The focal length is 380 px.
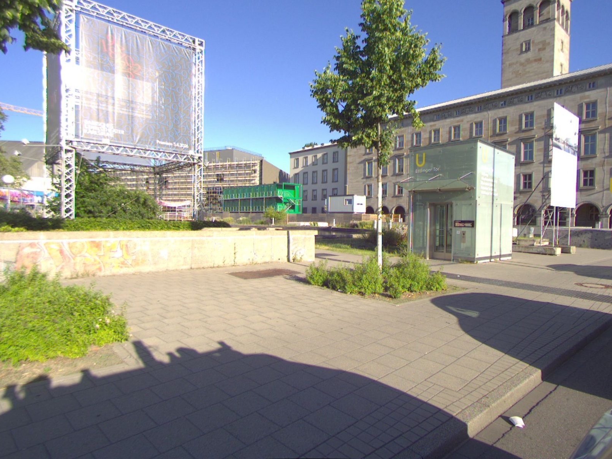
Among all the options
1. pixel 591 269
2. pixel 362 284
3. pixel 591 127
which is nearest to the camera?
pixel 362 284

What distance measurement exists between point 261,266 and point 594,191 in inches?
2073

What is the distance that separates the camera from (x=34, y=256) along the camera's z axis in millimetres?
7425

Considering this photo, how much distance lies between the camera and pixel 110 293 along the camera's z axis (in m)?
6.38

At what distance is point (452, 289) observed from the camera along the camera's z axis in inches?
312

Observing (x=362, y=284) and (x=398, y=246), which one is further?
(x=398, y=246)

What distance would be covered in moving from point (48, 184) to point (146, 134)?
19.1 feet

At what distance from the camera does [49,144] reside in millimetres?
15992

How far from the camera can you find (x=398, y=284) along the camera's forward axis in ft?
24.4

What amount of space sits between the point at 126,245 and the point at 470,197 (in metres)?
11.0

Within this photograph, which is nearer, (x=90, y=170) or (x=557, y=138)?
(x=90, y=170)

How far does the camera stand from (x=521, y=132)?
53.1 meters

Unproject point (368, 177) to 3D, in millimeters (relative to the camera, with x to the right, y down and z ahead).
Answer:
(12224, -9877, 74248)

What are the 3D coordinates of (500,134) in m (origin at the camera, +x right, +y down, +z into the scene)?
(28.63, -13.43, 55.25)

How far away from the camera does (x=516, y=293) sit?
7.52 meters

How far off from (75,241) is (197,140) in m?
10.2

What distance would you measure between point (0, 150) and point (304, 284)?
82.4m

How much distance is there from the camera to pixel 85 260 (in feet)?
26.2

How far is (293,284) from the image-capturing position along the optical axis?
778 centimetres

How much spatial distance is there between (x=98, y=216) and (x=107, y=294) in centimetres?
800

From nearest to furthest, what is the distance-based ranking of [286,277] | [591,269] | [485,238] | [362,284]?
[362,284]
[286,277]
[591,269]
[485,238]

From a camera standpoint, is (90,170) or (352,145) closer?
(352,145)

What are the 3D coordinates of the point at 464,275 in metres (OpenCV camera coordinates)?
(4.07, 1.14, 9.71)
